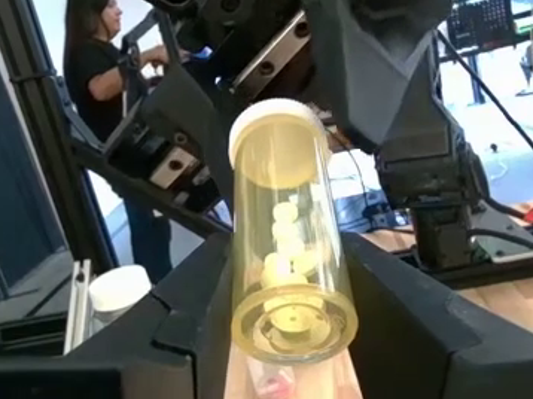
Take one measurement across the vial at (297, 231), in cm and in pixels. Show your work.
Actual size: about 2.1 cm
Opposite edges: (235, 231), (337, 231)
Size in the image = 337 - 235 = 102 px
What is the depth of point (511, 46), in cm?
389.7
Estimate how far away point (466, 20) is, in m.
3.557
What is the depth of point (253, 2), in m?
0.179
